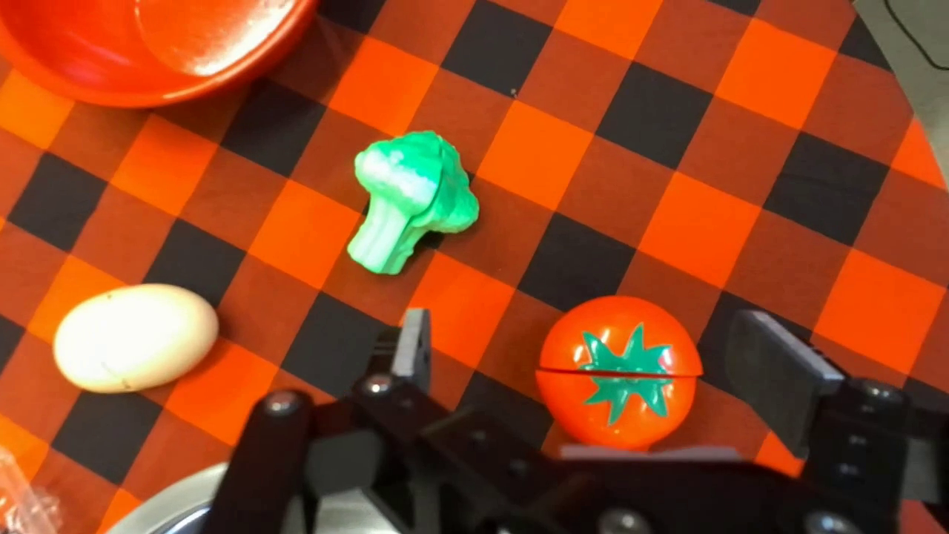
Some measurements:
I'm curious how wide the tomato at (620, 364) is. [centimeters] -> 6cm
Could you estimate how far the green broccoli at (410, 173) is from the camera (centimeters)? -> 21cm
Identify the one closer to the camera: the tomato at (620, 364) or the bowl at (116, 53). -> The tomato
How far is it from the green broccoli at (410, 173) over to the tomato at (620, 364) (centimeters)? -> 11cm
